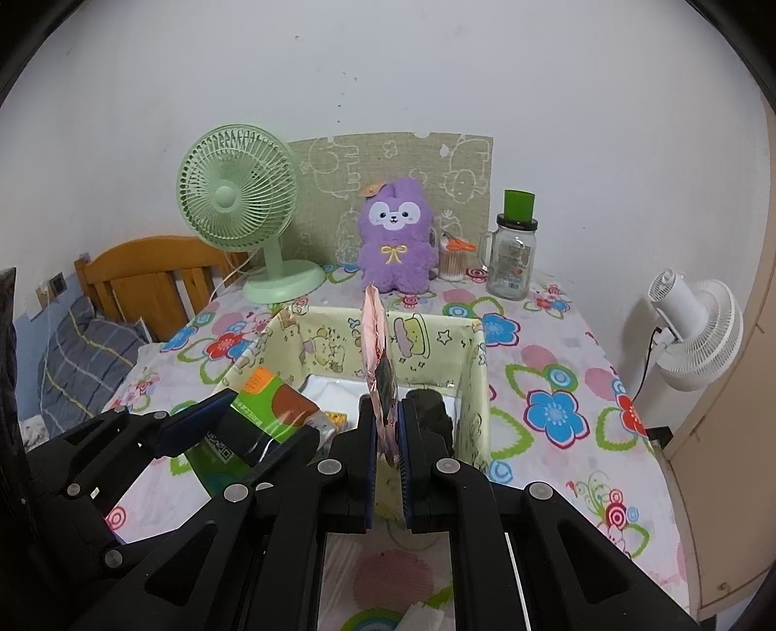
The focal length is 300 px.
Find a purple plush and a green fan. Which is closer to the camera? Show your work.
Purple plush: at (397, 255), depth ≈ 49.0 cm
Green fan: at (238, 189), depth ≈ 36.1 cm
Compare the depths: 36.1 < 49.0
Closer: green fan
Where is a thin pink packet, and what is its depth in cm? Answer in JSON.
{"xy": [376, 349], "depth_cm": 10.4}
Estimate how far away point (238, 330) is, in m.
0.445
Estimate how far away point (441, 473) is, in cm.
7.5
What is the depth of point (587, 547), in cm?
4.3
